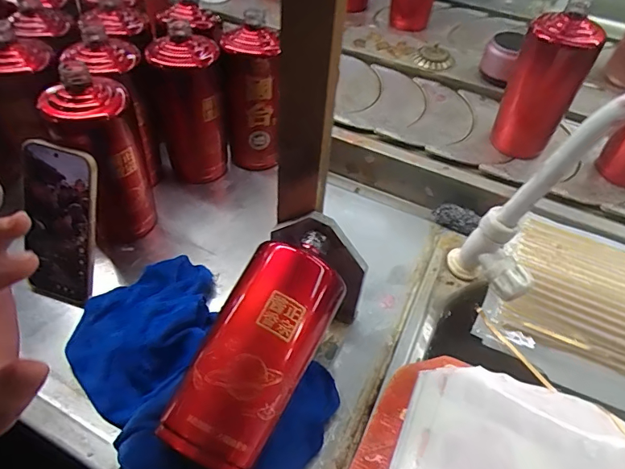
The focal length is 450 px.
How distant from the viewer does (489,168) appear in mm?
614

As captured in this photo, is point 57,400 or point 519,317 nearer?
point 57,400

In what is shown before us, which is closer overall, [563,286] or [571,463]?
[571,463]

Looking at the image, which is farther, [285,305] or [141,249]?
[141,249]

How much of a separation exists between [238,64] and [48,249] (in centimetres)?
28.2

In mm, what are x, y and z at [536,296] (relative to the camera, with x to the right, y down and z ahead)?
(259, 71, 518)

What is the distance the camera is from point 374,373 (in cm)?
44.1

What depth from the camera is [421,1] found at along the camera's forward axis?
0.817 m

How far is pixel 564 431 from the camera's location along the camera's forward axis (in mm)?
404

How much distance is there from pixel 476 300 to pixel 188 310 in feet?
1.084

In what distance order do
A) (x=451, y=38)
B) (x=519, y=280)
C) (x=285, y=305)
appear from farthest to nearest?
(x=451, y=38) → (x=519, y=280) → (x=285, y=305)

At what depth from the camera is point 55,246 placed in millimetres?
433

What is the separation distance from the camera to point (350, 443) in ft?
1.303

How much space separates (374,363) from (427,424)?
7.5 centimetres

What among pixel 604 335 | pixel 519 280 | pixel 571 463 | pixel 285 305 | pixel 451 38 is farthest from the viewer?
pixel 451 38

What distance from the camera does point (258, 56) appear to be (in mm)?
522

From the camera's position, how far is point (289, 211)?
417 millimetres

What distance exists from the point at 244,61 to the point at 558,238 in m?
0.428

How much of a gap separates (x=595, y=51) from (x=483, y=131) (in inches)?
6.95

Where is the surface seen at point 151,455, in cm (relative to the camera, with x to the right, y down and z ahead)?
(-11.9, 16.3, 33.1)

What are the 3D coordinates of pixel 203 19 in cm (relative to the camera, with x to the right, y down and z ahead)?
(-13.4, -26.3, 55.1)

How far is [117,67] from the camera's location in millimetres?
452

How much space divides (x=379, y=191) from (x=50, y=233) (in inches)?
16.65
